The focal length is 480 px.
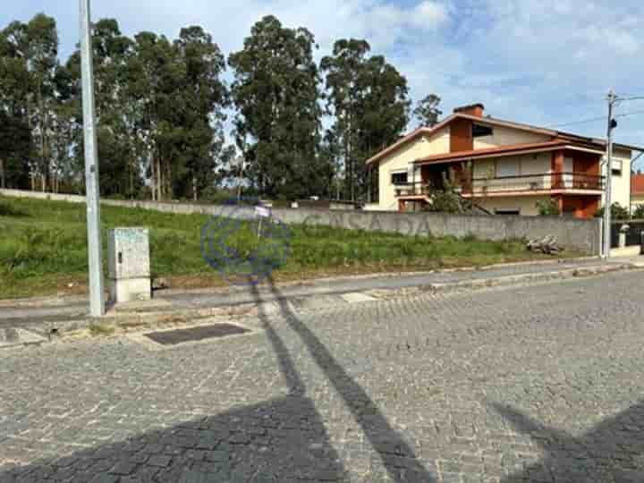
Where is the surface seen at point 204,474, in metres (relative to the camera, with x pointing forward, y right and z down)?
(3.17, -0.77, 1.53)

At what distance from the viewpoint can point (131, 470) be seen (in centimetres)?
320

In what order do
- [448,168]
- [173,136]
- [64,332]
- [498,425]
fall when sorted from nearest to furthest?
1. [498,425]
2. [64,332]
3. [448,168]
4. [173,136]

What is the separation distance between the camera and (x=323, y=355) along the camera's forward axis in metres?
6.03

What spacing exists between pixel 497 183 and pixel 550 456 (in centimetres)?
2985

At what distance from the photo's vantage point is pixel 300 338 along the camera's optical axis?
275 inches

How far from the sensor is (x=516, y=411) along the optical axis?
4215mm

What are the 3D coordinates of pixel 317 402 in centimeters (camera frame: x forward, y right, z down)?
(441, -4, 148)

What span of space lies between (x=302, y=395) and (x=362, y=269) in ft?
30.2

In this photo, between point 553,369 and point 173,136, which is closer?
point 553,369

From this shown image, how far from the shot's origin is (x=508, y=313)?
345 inches

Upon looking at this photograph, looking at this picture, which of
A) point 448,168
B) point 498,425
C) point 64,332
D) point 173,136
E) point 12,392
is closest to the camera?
point 498,425

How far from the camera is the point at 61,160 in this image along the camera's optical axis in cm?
6066

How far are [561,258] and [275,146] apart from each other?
105 feet

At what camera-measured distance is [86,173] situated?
25.1 feet

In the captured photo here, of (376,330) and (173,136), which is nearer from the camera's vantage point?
(376,330)

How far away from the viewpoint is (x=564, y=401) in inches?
177

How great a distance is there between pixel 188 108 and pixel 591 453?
166 feet

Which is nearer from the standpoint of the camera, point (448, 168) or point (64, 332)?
point (64, 332)

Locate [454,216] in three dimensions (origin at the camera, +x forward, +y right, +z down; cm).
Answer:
(2314, 637, -118)

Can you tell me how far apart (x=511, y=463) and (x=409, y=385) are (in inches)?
63.0

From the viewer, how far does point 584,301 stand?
9992mm

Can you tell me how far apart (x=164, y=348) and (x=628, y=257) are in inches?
795
